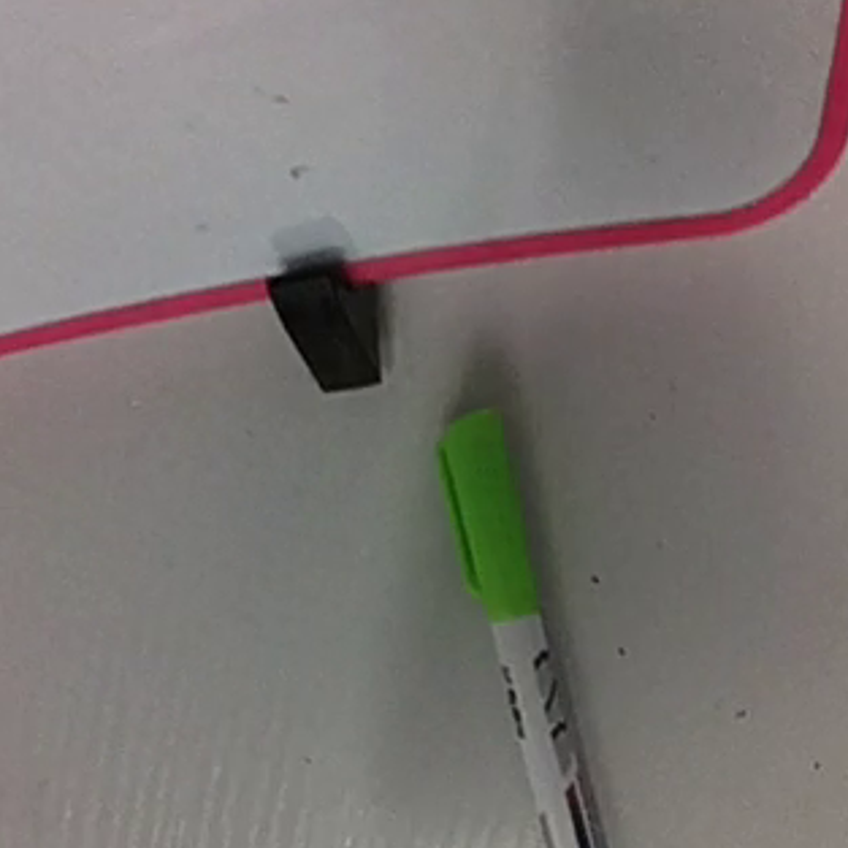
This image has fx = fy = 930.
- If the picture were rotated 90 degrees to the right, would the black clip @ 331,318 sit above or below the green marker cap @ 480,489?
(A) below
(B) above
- (B)
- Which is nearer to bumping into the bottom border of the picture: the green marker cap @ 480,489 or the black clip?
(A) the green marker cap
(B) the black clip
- (A)
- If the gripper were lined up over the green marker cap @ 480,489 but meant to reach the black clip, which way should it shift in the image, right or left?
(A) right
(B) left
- (B)
